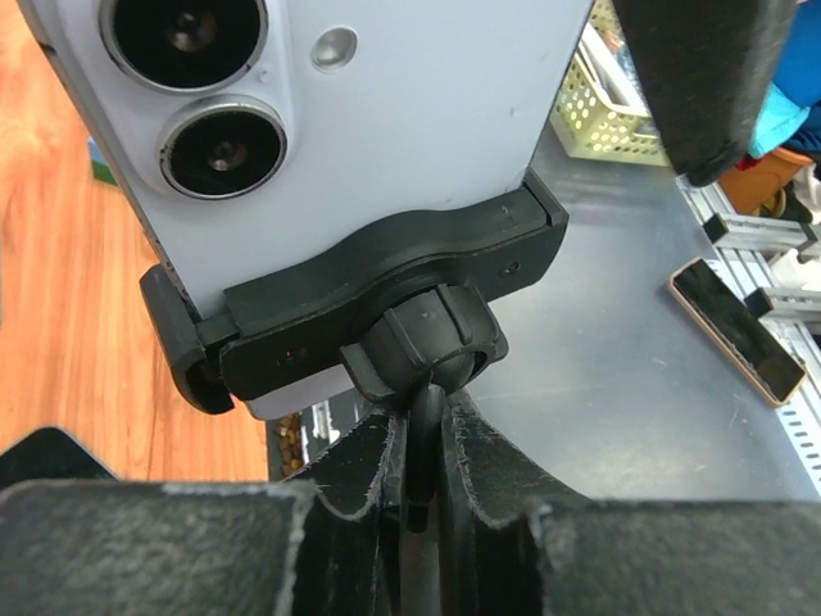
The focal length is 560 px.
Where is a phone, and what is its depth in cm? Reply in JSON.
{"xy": [749, 345], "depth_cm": 57.3}
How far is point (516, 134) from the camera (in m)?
0.09
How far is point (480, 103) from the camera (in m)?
0.09
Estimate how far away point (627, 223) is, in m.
0.63
